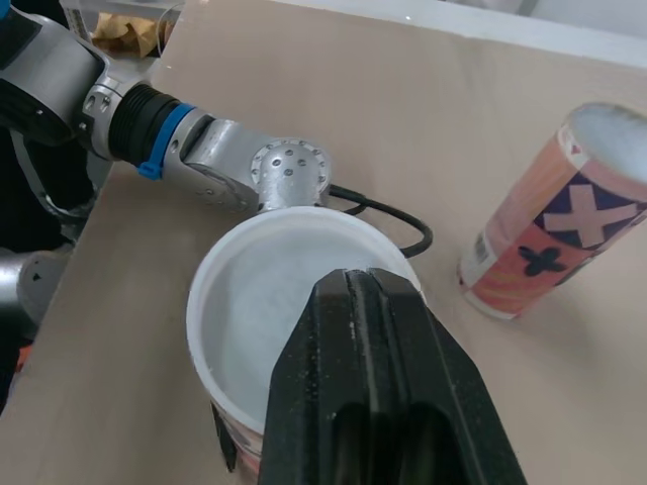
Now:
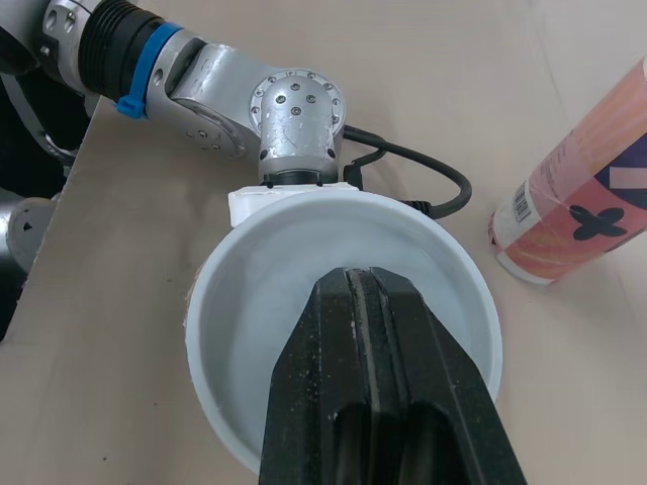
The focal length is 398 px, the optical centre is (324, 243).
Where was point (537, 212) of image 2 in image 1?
[493, 253]
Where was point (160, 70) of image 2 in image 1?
[176, 140]
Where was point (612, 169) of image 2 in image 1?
[545, 215]
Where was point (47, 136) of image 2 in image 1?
[47, 197]
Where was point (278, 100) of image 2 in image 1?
[274, 163]
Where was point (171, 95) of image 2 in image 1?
[184, 160]
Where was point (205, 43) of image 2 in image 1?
[214, 119]
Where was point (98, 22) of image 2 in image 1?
[127, 104]
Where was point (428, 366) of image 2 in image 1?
on the gripper
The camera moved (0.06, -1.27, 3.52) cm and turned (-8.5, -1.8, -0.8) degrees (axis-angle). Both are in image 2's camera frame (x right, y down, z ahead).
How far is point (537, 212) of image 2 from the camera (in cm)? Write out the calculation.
Match in image 1: (493, 253)
Lens distortion: small
With the camera's turn undone = (493, 253) rotated by (8.5, 1.8, 0.8) degrees = (509, 196)
Disparity in x = 509 - 537 = -28 px
Pixels from centre = 509 - 324 = 185 px
Depth = (focal length * move right - pixels from centre * move ahead) / disparity = (398 * 0.06 - 185 * 3.52) / (-28) = (23.88 - 651.2) / (-28) = -627.32 / (-28) = 22.4 cm
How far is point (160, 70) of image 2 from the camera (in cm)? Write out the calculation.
Match in image 1: (176, 140)
Lens distortion: small
With the camera's turn undone = (176, 140) rotated by (8.5, 1.8, 0.8) degrees = (185, 73)
Disparity in x = 185 - 160 = 25 px
Pixels from centre = 185 - 324 = -139 px
Depth = (focal length * move right - pixels from centre * move ahead) / disparity = (398 * 0.06 - (-139) * 3.52) / 25 = (23.88 - (-489.28)) / 25 = 513.16 / 25 = 20.5 cm
